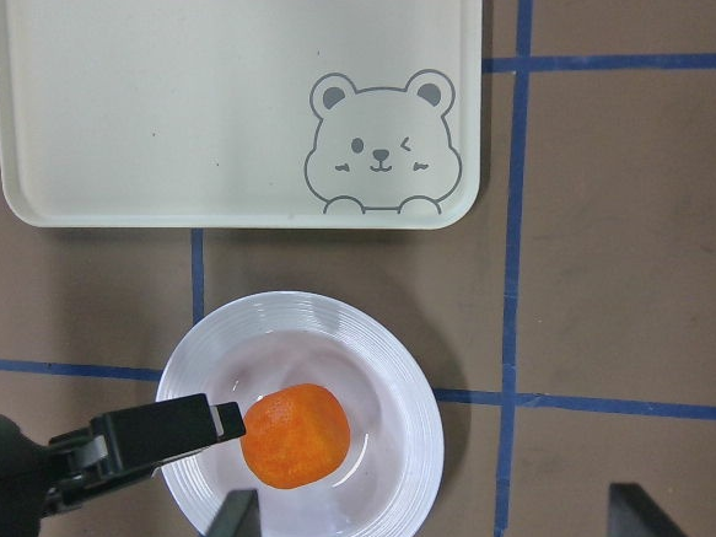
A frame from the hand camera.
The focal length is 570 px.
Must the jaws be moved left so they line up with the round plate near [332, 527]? yes
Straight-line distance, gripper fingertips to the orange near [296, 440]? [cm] 23.8 cm
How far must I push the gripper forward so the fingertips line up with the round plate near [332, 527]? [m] 0.267 m
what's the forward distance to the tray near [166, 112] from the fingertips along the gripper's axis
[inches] 11.6 in
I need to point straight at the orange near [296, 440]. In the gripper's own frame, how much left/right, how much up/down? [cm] 7.4 cm to the left, then 6.5 cm down
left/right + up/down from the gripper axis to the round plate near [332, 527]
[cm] 5.6 cm to the left, then 15.4 cm down
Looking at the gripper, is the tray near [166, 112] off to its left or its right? left
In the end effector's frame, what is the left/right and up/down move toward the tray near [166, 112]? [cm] 18.2 cm to the left, then 16.4 cm up
